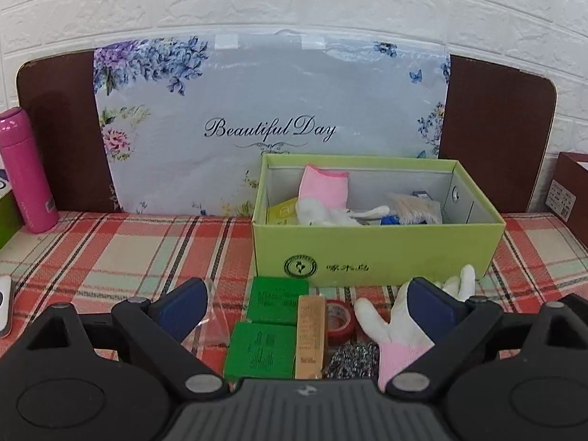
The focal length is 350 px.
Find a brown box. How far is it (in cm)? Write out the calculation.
Position in the image: (312, 308)
Endpoints: (296, 336), (326, 338)
Apparent size = √((326 - 296)² + (338 - 336)²) = 30 px
True size ≈ 2.5 cm
Distance = focal length · true size / apparent size = 350 · 2.5 / 30 = 29.2 cm
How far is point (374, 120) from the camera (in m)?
0.452
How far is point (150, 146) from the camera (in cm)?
44.8
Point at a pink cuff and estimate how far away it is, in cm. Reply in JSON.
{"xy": [396, 356], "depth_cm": 24.9}
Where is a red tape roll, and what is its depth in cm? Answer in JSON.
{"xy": [341, 318], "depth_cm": 32.6}
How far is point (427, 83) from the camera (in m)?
0.432
